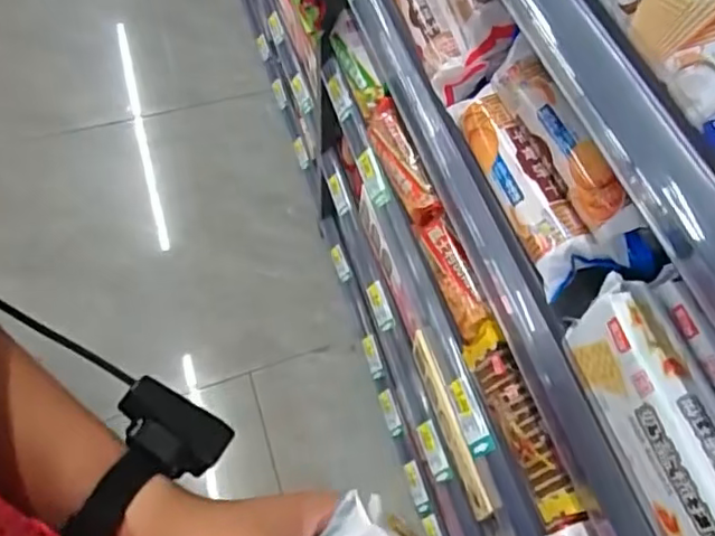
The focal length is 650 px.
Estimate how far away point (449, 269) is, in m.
0.829
